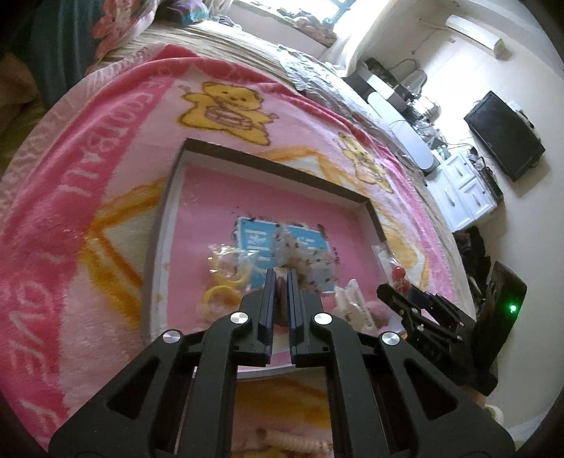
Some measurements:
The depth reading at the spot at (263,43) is ninety-seven centimetres.
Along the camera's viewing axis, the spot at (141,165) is twenty-one centimetres out.
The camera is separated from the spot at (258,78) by forty-seven centimetres.
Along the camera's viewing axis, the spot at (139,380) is four centimetres out.
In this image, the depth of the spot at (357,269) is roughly twenty-nine centimetres.
